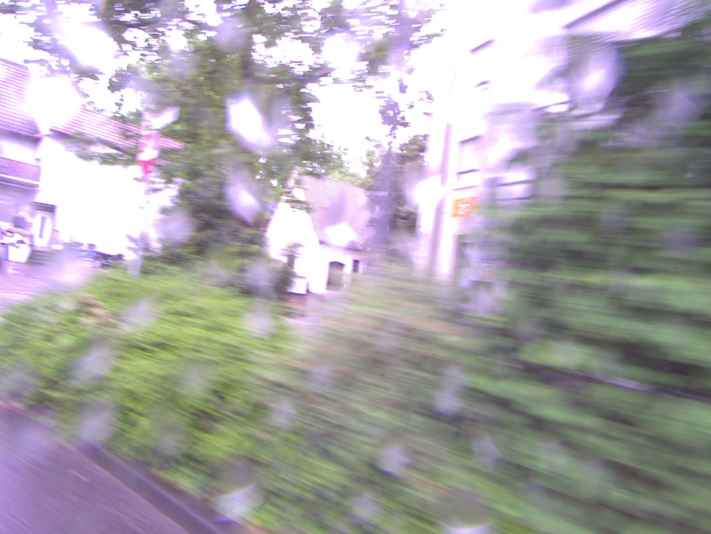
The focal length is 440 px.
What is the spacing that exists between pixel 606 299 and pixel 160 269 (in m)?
5.78

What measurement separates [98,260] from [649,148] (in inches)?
1135

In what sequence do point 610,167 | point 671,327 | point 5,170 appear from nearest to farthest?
point 671,327, point 610,167, point 5,170

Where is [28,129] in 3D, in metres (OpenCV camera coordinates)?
(-18.72, -7.54, 26.26)

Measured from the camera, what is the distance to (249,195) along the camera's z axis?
7.52 m

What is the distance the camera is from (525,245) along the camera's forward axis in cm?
207

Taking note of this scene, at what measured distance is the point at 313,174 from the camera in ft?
26.9

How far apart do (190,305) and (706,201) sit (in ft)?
12.1

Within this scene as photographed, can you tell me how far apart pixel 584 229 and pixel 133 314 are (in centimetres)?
347

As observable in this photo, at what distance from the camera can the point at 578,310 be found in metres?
1.81

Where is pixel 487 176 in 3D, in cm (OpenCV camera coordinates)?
(91, -59, 300)

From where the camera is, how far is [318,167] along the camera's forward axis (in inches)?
296

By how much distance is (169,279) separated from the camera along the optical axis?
17.0 feet

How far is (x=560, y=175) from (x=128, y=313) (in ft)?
12.0

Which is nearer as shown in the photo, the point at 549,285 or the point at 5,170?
the point at 549,285

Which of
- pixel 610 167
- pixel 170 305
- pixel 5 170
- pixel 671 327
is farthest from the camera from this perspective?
pixel 5 170

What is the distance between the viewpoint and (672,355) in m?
1.43

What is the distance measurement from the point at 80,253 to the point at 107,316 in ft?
81.4

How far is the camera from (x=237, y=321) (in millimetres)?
3693

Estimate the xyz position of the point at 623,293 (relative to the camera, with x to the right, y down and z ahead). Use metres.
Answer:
(1.02, 0.10, 1.62)

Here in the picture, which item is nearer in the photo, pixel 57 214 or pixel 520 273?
pixel 520 273

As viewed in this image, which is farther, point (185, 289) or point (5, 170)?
point (5, 170)

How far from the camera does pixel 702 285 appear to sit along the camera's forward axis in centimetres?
157
